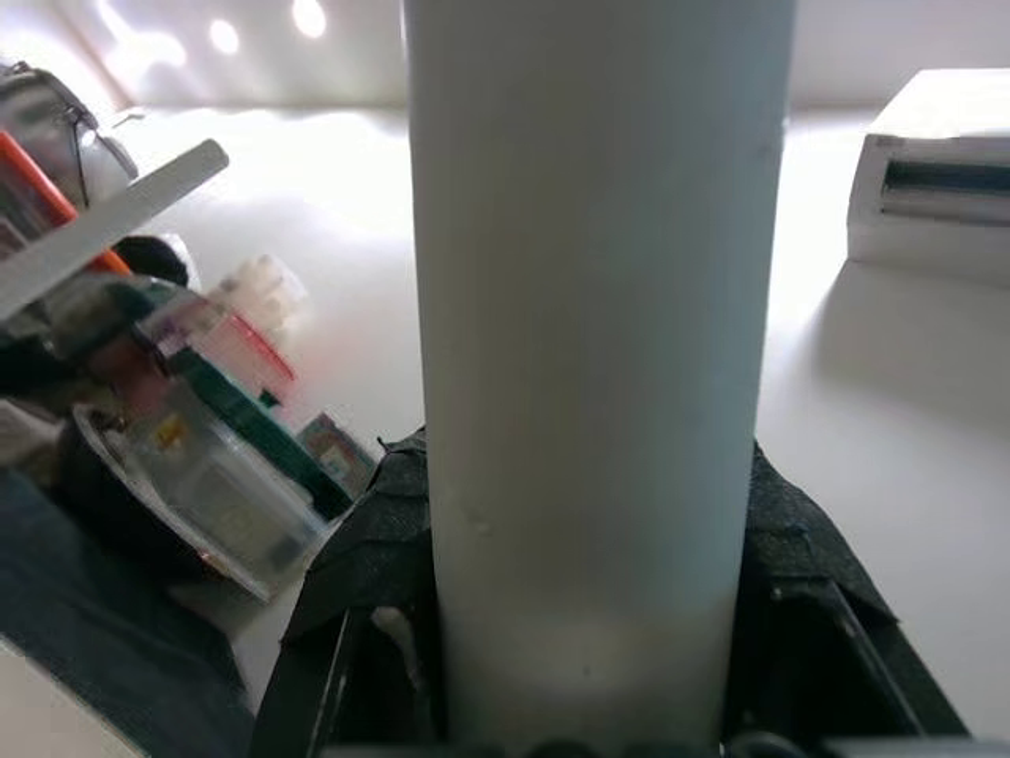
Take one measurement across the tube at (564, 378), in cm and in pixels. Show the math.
Actual size ≈ 3.0 cm
Edge pixels: (423, 378), (758, 378)
Size in pixels = 758 - 423 = 335 px
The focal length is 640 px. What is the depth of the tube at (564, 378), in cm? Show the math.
Distance from the camera = focal length × actual size / size in pixels = 640 × 3.0 / 335 = 5.7 cm
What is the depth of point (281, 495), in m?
1.01
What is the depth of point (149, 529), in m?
0.89
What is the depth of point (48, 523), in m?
0.81
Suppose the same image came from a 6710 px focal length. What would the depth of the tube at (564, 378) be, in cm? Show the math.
Distance from the camera = focal length × actual size / size in pixels = 6710 × 3.0 / 335 = 60.1 cm
